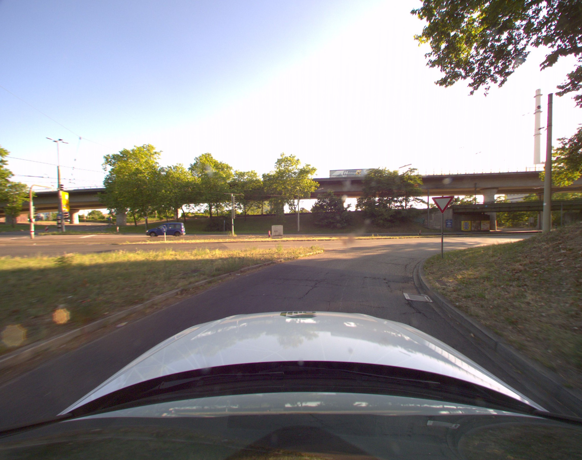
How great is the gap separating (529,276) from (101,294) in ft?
31.1

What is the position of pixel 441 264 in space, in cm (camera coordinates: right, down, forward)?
(539, 130, 803)

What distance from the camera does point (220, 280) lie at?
6.36 meters

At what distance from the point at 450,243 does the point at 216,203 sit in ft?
157

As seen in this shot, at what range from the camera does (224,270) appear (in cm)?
707

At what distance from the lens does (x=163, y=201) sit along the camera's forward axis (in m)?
39.4

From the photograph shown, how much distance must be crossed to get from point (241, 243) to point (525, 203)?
66088 millimetres

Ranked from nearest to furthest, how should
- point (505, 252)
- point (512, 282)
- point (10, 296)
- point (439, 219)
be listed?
point (10, 296), point (512, 282), point (505, 252), point (439, 219)

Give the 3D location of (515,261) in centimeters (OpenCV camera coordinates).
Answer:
(645, 94, 638)

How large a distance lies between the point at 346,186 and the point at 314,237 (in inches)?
1695

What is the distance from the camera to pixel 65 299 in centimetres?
408

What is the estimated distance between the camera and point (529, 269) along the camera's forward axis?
5411 millimetres

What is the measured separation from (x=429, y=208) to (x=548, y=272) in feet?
187

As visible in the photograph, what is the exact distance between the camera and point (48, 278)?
5.41 m

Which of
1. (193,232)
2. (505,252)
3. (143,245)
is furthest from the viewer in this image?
(193,232)

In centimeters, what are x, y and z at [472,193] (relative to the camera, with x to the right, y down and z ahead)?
(6232, -1205, 7631)

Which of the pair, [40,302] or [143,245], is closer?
[40,302]

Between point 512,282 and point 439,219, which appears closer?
point 512,282

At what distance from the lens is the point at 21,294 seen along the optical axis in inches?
167

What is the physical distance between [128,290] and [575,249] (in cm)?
1044

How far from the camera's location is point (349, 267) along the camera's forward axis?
866 cm

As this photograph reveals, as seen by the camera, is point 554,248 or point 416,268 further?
point 416,268

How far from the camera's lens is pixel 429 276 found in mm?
6599
